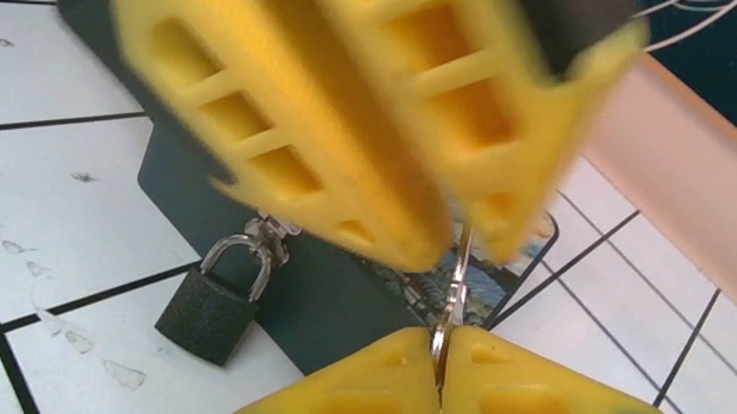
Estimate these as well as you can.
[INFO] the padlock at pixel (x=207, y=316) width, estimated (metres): 0.031
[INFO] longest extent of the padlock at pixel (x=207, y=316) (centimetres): 5.0
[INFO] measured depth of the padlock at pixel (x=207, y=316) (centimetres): 21.3
